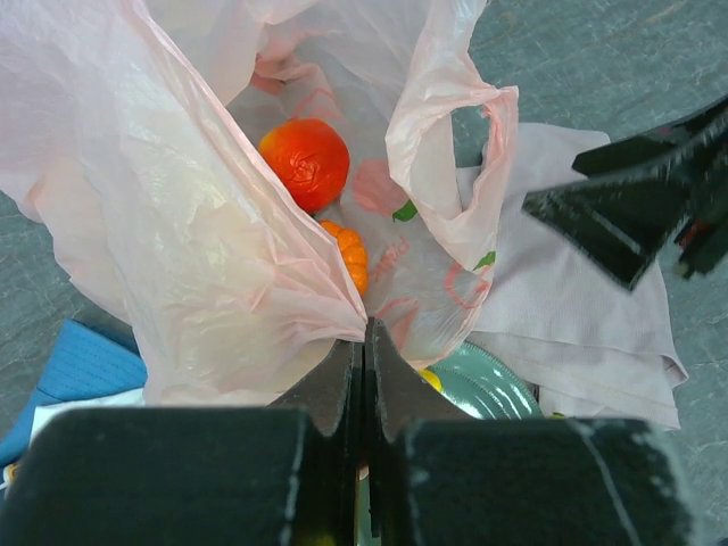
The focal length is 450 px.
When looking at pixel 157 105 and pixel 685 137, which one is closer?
pixel 157 105

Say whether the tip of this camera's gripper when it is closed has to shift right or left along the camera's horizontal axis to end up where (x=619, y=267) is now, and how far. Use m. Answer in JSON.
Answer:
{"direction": "right", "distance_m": 0.137}

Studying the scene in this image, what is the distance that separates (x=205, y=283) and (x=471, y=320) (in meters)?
0.27

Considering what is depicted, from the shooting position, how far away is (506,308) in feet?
1.28

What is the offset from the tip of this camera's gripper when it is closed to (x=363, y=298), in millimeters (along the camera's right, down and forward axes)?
(-4, 2, 236)

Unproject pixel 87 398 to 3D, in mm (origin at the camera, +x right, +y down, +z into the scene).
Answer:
(-202, 89, 315)

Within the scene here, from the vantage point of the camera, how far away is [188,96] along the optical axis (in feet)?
0.45

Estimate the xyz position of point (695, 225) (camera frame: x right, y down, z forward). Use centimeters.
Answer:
(16.0, -2.4, 21.7)

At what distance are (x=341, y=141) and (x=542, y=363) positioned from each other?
0.26 m

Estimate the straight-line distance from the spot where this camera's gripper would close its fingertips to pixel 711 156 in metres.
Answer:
0.17

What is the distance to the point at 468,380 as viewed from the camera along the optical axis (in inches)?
14.75

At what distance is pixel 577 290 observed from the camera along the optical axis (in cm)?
40.2

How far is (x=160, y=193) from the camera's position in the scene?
141 millimetres

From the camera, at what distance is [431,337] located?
36.6 centimetres

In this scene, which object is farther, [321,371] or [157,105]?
[157,105]

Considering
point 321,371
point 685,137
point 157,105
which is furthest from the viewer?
point 685,137

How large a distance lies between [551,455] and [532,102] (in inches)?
20.38

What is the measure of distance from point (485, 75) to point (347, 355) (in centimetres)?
45.6

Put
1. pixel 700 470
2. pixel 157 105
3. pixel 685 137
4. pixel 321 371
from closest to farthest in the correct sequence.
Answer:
pixel 321 371, pixel 157 105, pixel 685 137, pixel 700 470

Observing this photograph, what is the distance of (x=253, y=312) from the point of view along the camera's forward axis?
0.15 meters

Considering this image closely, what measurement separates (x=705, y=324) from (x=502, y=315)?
225 mm

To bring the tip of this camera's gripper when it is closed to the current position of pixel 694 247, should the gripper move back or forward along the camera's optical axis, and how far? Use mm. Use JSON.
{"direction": "forward", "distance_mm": 73}

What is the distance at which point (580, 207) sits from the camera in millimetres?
249

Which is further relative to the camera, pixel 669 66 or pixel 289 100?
pixel 669 66

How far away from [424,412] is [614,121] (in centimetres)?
52.6

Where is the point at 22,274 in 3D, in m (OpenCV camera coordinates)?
(-0.283, 0.000, 0.358)

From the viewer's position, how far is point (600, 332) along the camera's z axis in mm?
395
